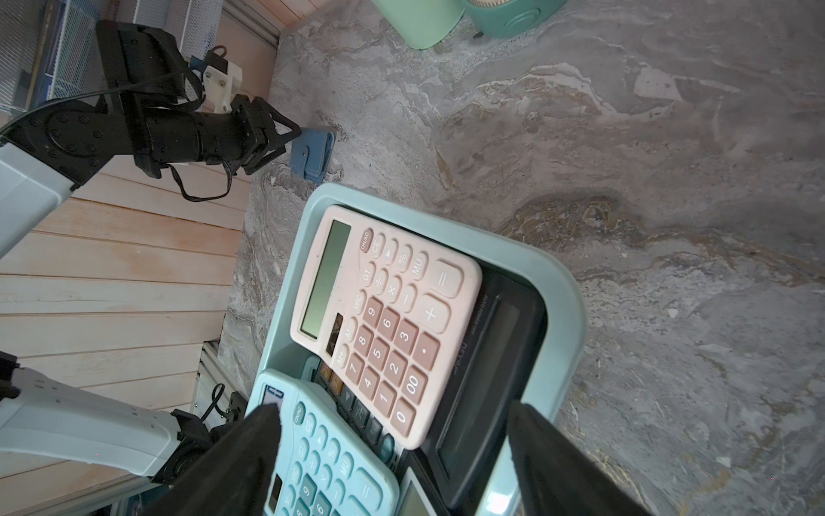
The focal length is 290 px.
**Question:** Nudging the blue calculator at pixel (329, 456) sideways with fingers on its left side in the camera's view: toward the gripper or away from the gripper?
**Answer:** toward the gripper

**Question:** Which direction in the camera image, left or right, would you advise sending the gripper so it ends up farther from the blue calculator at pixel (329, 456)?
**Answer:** right

